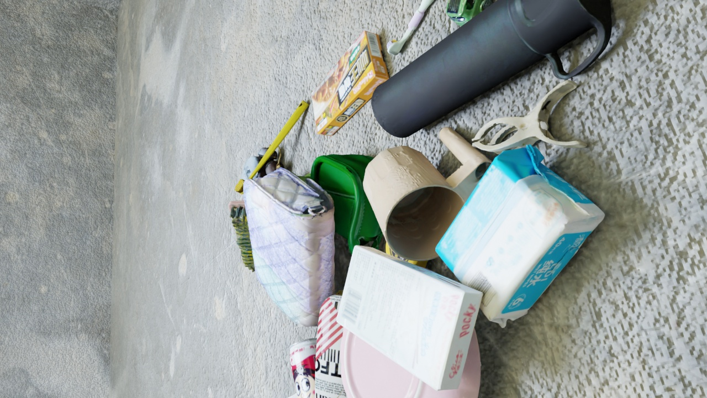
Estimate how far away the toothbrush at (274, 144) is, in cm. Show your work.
Edge pixels: (307, 102), (236, 192)
Physical size parallel to the image plane ≈ 19.0 cm
Size in the image = sqrt((307 - 236)^2 + (192 - 102)^2) = 115 px
Focal length ≈ 510 px
Depth = focal length * physical size / size in the image = 510 * 19.0 / 115 = 84.3 cm
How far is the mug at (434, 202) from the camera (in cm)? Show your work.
Edge pixels: (454, 130), (387, 248)
Physical size parallel to the image plane ≈ 13.8 cm
Size in the image = sqrt((454 - 387)^2 + (248 - 130)^2) = 136 px
Depth = focal length * physical size / size in the image = 510 * 13.8 / 136 = 51.8 cm
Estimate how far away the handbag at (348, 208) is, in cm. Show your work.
Edge pixels: (339, 154), (352, 251)
Physical size parallel to the image plane ≈ 12.6 cm
Size in the image = sqrt((352 - 339)^2 + (251 - 154)^2) = 98 px
Depth = focal length * physical size / size in the image = 510 * 12.6 / 98 = 65.6 cm
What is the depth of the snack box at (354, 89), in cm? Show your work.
Edge pixels: (381, 48), (315, 124)
Physical size parallel to the image plane ≈ 14.2 cm
Size in the image = sqrt((381 - 315)^2 + (124 - 48)^2) = 101 px
Depth = focal length * physical size / size in the image = 510 * 14.2 / 101 = 71.7 cm
